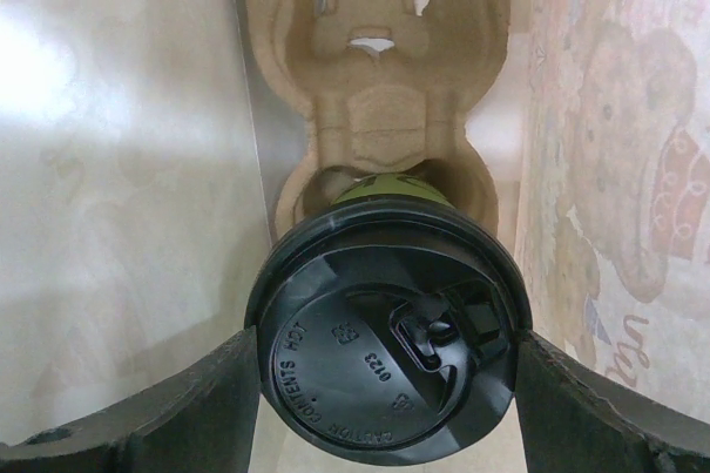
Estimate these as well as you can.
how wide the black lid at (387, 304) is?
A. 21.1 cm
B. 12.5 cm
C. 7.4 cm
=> C. 7.4 cm
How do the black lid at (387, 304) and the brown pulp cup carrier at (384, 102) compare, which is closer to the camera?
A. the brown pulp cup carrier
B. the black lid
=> B. the black lid
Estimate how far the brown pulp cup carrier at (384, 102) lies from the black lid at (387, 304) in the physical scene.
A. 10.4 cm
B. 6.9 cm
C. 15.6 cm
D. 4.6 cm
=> A. 10.4 cm
